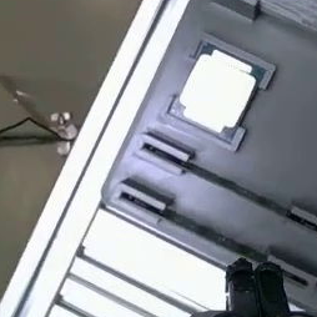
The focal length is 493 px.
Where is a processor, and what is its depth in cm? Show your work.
Pixel: (219, 92)
Endpoints: (202, 128), (241, 50)
Apparent size = sqrt((241 - 202)^2 + (128 - 50)^2) = 87 px
Actual size ≈ 5.9 cm
Distance from the camera = focal length * actual size / apparent size = 493 * 5.9 / 87 = 33.4 cm
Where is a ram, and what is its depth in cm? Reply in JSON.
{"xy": [241, 189], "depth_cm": 33.7}
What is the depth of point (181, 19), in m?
0.344
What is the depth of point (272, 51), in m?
0.339
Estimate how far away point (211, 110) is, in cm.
32.8
